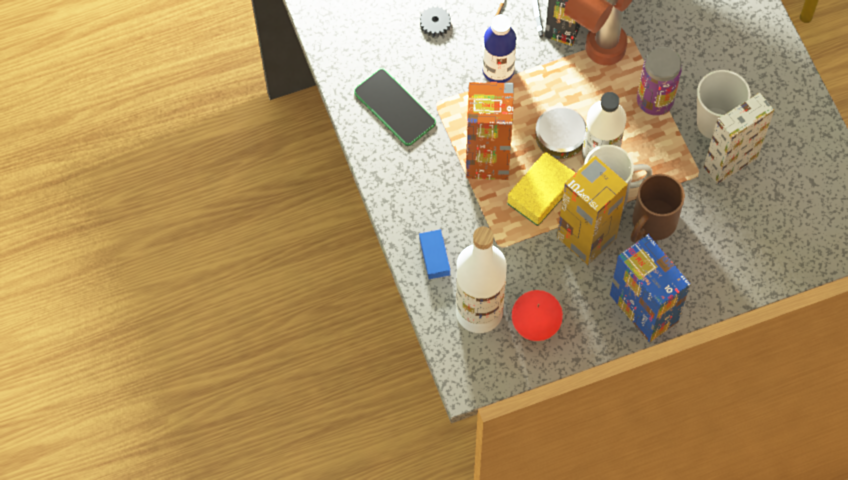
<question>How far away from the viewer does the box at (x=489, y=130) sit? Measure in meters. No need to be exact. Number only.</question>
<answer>3.0</answer>
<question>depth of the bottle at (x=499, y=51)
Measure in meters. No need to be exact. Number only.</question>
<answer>3.1</answer>
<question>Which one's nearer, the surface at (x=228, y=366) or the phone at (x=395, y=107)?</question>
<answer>phone at (x=395, y=107)</answer>
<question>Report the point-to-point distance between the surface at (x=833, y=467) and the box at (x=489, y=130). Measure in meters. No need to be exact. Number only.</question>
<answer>1.1</answer>
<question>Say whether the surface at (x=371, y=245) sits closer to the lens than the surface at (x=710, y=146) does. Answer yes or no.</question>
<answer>no</answer>
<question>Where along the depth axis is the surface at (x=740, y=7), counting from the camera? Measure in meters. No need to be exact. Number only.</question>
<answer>3.3</answer>
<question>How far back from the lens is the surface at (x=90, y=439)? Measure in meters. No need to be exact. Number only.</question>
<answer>3.9</answer>
